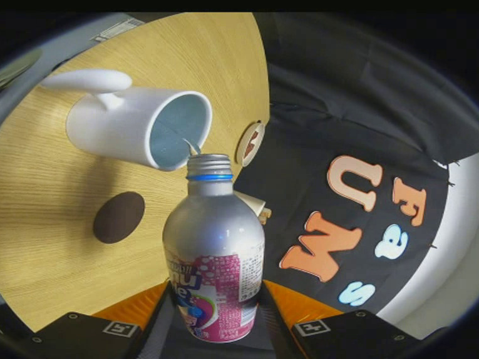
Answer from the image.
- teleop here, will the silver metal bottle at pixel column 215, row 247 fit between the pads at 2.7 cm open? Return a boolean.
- False
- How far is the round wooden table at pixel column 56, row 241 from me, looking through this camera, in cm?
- 16.6 cm.
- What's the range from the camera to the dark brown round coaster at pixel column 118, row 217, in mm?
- I'd estimate 260 mm.
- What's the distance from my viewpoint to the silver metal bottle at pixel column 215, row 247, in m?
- 0.107 m.
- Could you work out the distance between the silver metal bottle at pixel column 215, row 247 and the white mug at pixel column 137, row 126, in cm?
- Around 10.2 cm.
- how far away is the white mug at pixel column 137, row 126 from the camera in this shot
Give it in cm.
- The depth is 11.8 cm.
